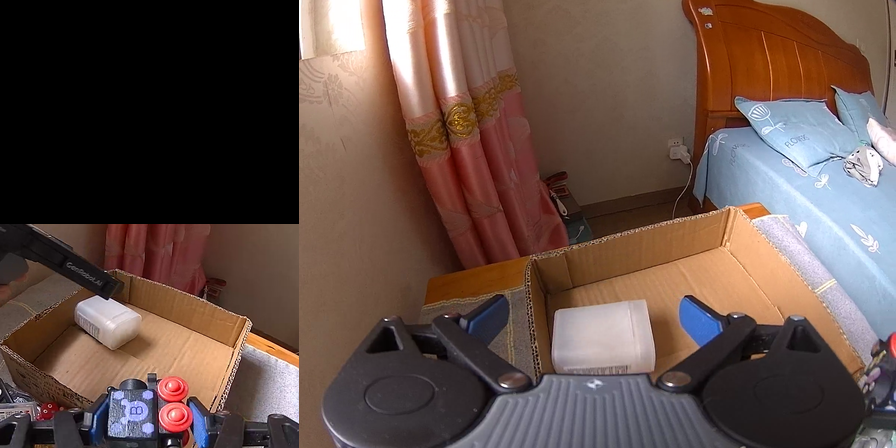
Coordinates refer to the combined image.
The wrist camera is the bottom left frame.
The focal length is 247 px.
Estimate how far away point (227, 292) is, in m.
1.258
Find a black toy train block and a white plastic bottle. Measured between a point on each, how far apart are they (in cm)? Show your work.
Black toy train block: pixel (133, 416), depth: about 11.9 cm
White plastic bottle: pixel (108, 321), depth: about 33.9 cm
Offset across the image: about 8.2 cm
Depth offset = 33.9 - 11.9 = 22.0 cm
Distance = sqrt(offset across the image^2 + depth offset^2) = sqrt(8.2^2 + 22.0^2) = 23.5 cm
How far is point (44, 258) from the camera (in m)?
0.150
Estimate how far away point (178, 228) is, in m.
0.735
